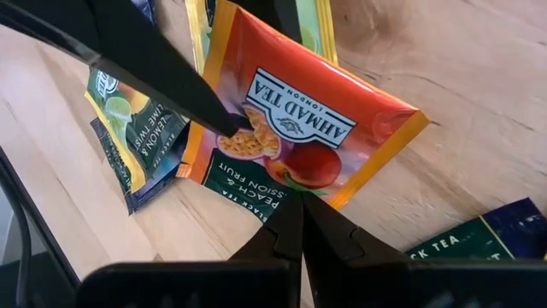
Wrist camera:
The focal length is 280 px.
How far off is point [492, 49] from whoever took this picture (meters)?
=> About 0.097 meters.
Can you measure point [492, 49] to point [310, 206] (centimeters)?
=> Approximately 8.5 centimeters.
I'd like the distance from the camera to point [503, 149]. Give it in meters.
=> That's 0.099 meters.
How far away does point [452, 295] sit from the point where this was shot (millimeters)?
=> The depth is 36 millimeters.
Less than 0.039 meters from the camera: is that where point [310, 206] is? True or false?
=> false
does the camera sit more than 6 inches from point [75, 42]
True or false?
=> false
